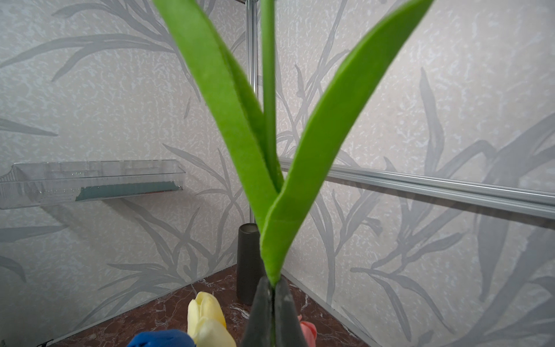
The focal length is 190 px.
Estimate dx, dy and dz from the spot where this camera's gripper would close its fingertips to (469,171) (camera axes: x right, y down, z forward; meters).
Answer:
(0.349, -0.057, 0.246)

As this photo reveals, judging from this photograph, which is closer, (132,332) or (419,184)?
(419,184)

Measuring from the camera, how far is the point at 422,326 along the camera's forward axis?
418mm

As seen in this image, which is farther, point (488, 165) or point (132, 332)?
point (132, 332)

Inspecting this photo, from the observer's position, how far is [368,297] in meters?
0.51

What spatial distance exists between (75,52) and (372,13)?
0.72 metres

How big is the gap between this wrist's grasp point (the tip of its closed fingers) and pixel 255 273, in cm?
52.8

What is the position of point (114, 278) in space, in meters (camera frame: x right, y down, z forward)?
(-0.486, 0.301, 0.608)

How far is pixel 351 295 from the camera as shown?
1.796 feet

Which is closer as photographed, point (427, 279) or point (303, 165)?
point (303, 165)

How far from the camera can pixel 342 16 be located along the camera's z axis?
1.599ft

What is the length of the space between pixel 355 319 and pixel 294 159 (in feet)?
2.13

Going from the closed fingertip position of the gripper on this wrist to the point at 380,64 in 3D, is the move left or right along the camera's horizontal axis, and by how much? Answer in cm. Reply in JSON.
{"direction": "right", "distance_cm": 3.4}

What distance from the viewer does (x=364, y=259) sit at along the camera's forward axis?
511mm

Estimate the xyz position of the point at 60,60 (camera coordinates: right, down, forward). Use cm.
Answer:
(-51.6, -26.4, 48.0)

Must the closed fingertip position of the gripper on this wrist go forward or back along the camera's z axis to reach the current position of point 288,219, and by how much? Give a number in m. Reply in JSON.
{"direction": "back", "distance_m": 0.019}

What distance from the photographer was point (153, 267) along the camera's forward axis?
671 mm

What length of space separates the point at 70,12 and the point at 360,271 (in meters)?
0.96

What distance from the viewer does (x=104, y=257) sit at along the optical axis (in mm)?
586

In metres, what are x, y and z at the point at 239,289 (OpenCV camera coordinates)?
(-0.094, 0.327, 0.593)

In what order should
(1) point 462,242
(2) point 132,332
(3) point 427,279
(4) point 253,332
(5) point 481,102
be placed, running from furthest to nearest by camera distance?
(2) point 132,332 → (3) point 427,279 → (1) point 462,242 → (5) point 481,102 → (4) point 253,332

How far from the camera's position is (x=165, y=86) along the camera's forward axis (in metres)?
0.62

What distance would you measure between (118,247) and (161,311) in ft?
0.75

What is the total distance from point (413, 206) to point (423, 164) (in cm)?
8.6

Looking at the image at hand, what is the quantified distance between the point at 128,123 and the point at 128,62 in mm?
161

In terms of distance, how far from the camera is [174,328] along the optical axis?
51.4 cm

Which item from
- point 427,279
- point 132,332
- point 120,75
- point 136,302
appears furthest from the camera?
point 136,302
